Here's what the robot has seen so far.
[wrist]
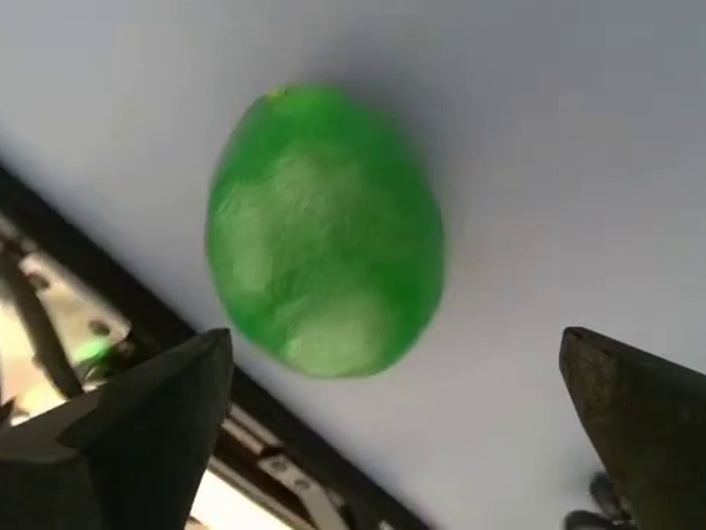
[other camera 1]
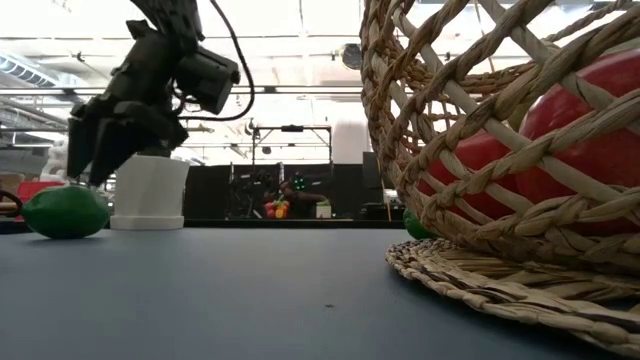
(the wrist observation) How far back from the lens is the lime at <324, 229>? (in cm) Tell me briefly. 11.1 cm from the camera.
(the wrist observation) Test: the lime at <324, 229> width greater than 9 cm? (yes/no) No
